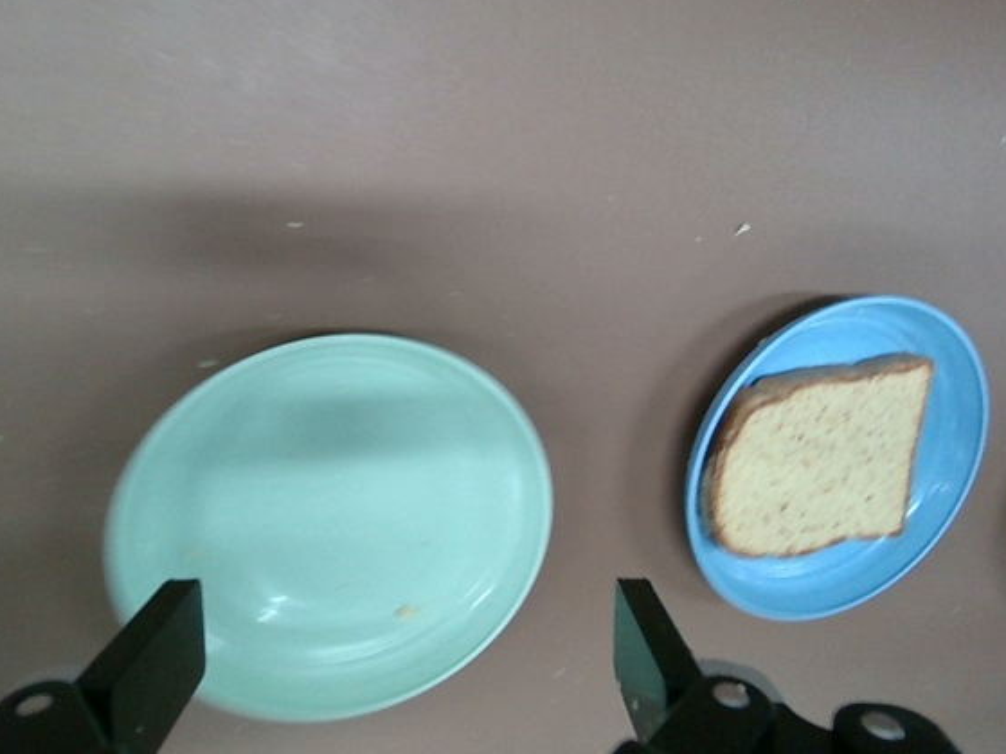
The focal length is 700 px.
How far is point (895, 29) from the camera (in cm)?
35.4
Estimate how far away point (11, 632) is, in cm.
31.8
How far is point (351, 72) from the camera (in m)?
0.29
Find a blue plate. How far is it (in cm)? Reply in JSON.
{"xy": [843, 574], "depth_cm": 42.9}
